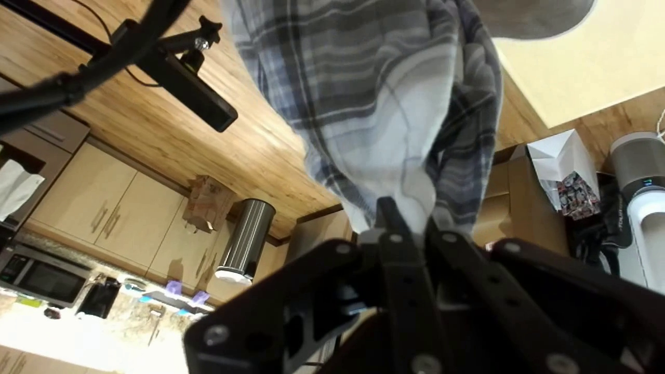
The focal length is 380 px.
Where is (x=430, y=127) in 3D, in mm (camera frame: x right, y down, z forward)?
(40, -25, 159)

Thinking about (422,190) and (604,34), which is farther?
(604,34)

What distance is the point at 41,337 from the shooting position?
247.0 centimetres

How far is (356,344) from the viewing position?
0.281 feet

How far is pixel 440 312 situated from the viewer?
0.315ft

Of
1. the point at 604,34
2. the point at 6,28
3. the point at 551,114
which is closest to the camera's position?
the point at 604,34

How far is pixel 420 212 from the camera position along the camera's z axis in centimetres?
15.2

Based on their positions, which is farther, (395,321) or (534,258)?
(534,258)

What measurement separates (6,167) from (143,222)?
2.786 feet

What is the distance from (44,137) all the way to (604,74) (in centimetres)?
291.1

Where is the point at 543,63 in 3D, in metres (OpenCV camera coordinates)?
(0.639, -0.382, 1.170)

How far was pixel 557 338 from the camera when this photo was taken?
0.245 feet

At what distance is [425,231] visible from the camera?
0.144m

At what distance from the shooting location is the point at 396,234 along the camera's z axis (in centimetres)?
13.4

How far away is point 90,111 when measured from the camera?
2.470 m

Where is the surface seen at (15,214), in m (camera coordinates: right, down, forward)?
(-1.866, 0.154, 2.227)

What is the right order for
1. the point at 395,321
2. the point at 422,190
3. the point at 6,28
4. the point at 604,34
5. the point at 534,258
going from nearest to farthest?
the point at 395,321, the point at 534,258, the point at 422,190, the point at 604,34, the point at 6,28

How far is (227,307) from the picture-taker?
3.71 inches

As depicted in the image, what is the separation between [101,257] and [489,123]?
2.884m

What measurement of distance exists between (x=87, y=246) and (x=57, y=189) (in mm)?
409

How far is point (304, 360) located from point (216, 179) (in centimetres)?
296.3

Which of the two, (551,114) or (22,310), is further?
(22,310)

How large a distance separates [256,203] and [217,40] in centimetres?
255.4
